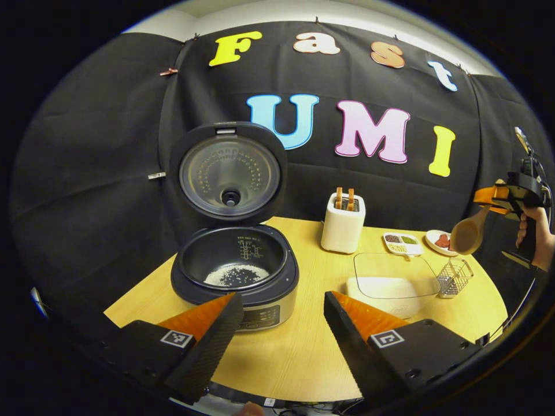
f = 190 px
1. Along the viewing direction, how far away is pixel 321,153?
(1) 0.175 metres
(2) 0.363 metres
(3) 1.571 metres
(4) 0.756 metres
(4) 0.756 metres
2. please estimate depth for pixel 203,212
(1) 0.202 metres
(2) 0.396 metres
(3) 1.517 metres
(4) 0.775 metres
(2) 0.396 metres
3. How far apart are pixel 226,162 and pixel 203,212 in real space, point to point?
(1) 0.142 metres
(2) 0.250 metres
(3) 0.440 metres
(1) 0.142 metres
4. Using depth, how far is pixel 405,196 from pixel 185,273?
(1) 0.438 metres
(2) 0.900 metres
(3) 3.809 metres
(4) 1.852 metres
(2) 0.900 metres
